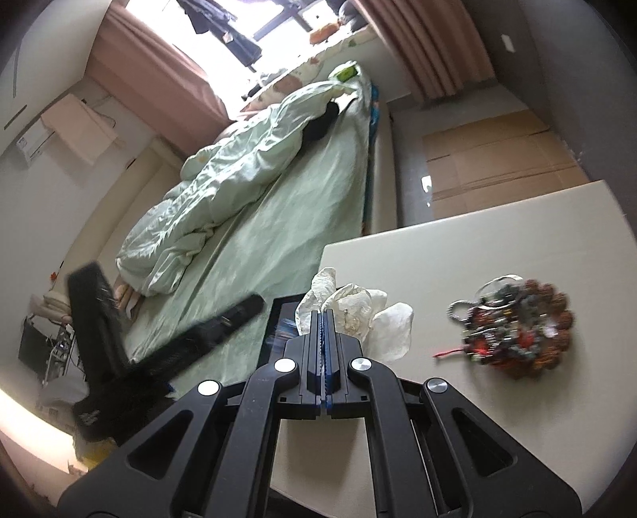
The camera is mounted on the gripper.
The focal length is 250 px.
Estimate how far from the lens the point located at (278, 318) is. I need it in centimetres.

28.7 centimeters

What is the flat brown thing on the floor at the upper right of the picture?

It is a flattened piece of cardboard.

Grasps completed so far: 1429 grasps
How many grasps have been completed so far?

So far, 1429 grasps have been completed.

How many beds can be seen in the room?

One bed.

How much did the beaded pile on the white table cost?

Can't tell from the photo.

